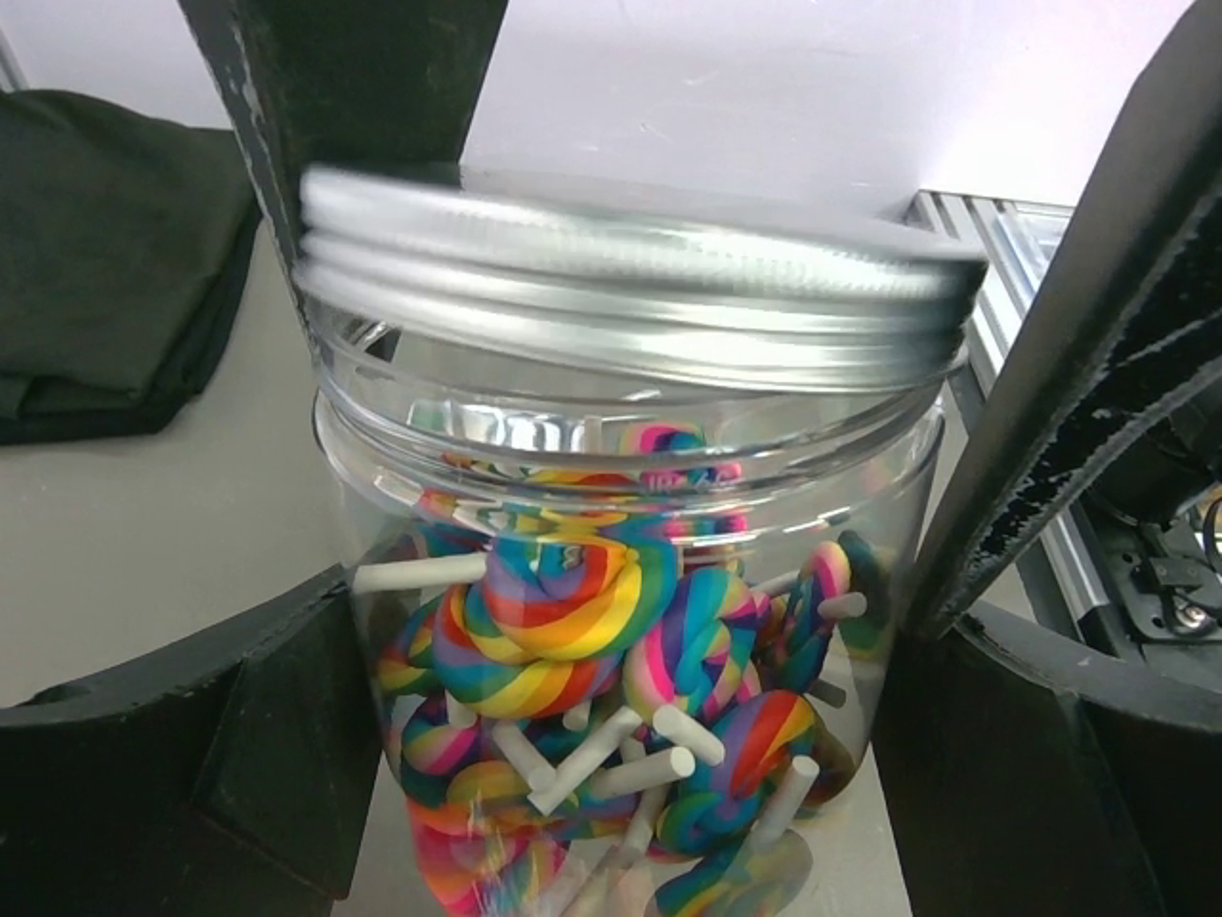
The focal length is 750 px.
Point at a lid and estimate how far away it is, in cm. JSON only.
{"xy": [646, 281], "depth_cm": 6.1}
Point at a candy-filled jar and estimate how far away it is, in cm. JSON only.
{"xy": [631, 447], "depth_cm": 7.1}
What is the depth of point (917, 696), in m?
0.073
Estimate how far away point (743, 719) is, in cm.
8.7
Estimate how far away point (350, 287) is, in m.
0.073
